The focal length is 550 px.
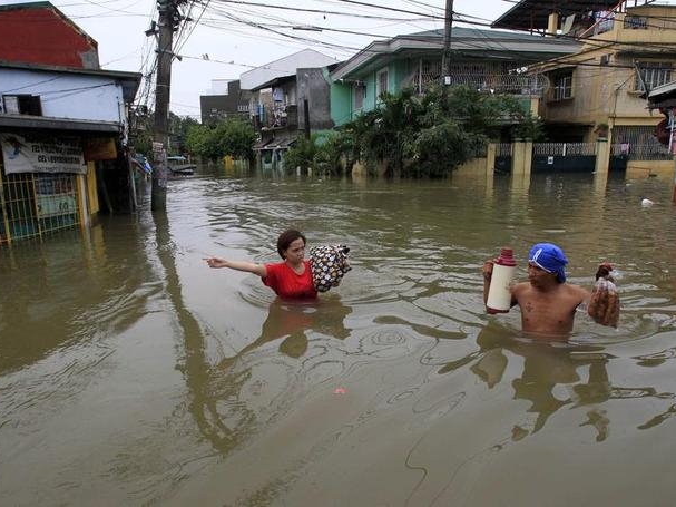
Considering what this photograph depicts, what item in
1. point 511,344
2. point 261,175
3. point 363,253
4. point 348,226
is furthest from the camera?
point 261,175

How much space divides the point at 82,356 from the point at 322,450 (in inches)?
101

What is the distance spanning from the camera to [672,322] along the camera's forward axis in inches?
194

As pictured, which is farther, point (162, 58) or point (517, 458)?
point (162, 58)

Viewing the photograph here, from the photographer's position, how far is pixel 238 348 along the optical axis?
15.1ft

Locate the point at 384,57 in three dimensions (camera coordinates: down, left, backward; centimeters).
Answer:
(-1049, -251, -2937)

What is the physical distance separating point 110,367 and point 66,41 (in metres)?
20.5

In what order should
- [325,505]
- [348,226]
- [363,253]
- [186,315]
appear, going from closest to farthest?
[325,505]
[186,315]
[363,253]
[348,226]

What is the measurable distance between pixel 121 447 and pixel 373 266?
5128 mm

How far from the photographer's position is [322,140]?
1652 inches

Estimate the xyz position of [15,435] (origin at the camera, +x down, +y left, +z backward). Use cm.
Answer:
(105, 187, -321)

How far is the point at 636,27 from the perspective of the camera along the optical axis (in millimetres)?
27661

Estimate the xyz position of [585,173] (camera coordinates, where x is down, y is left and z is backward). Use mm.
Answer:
(-4117, -12692, -28027)

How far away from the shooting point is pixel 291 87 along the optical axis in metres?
47.0

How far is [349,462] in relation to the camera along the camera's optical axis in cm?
279

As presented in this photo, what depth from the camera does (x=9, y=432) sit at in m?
3.24

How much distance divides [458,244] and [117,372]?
6.28m

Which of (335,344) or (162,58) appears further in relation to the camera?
(162,58)

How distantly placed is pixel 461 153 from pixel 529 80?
881 cm

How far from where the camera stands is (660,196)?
1631cm

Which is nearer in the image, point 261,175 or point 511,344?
point 511,344

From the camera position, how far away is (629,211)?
13.0 metres

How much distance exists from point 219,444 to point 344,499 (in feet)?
2.81
